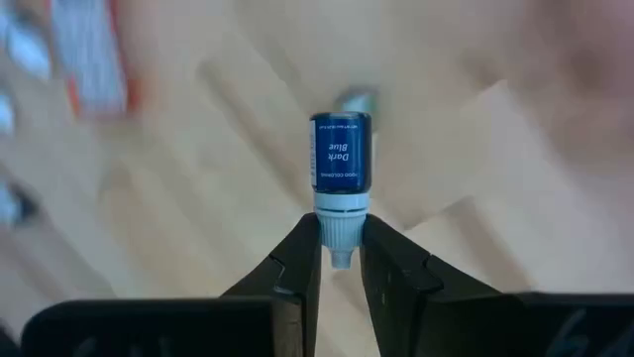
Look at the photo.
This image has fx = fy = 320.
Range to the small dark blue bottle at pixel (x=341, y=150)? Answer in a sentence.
The depth of the small dark blue bottle at pixel (x=341, y=150) is 9.4 centimetres.
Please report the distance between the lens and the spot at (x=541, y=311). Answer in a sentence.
The distance from the camera to the spot at (x=541, y=311) is 3.5 centimetres.
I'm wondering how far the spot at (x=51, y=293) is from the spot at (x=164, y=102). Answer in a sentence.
The estimated distance from the spot at (x=51, y=293) to the spot at (x=164, y=102) is 21.1 centimetres.
